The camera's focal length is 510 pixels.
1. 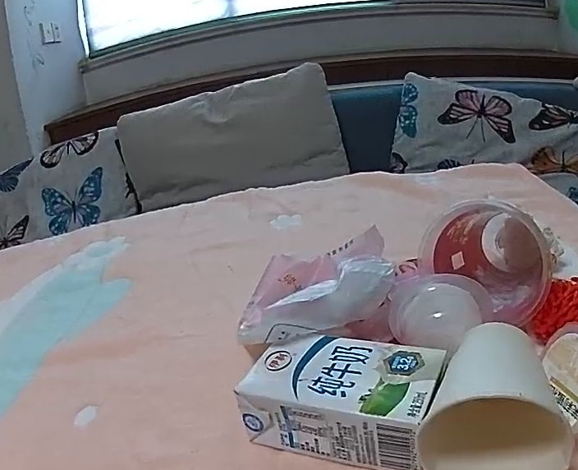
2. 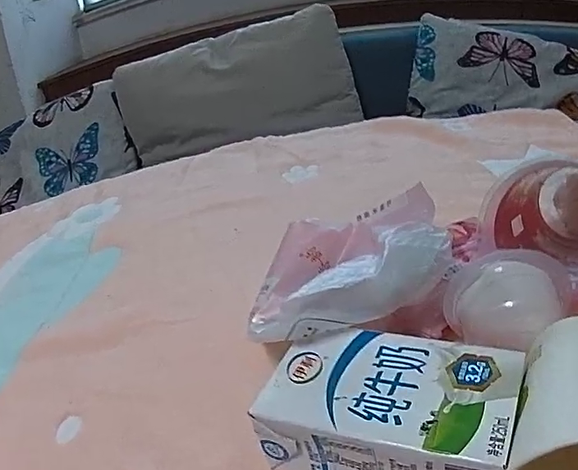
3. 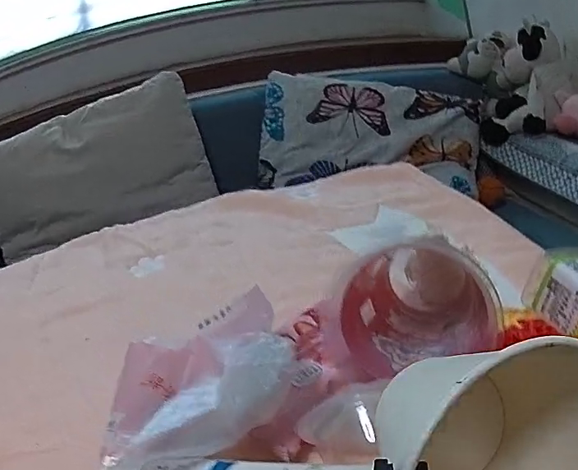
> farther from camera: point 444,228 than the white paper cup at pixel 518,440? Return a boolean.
true
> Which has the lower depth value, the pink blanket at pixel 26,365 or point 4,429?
point 4,429
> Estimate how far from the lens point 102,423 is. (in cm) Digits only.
30
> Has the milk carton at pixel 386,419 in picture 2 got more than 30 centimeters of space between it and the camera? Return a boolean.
false
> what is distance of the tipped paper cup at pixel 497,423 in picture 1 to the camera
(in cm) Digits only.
21
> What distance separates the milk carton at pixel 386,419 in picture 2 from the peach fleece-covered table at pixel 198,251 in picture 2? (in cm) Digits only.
28
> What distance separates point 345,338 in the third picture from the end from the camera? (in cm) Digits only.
30
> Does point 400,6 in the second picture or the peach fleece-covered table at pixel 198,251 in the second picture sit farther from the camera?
point 400,6 in the second picture
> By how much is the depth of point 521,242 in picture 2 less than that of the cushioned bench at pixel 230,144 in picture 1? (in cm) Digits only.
106
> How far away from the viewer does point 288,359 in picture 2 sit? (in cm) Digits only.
22
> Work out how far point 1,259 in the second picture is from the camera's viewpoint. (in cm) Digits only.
55
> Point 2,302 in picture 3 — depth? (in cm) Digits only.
49
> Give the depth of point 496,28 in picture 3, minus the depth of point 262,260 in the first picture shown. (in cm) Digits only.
103
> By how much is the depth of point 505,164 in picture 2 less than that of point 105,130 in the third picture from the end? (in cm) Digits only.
94
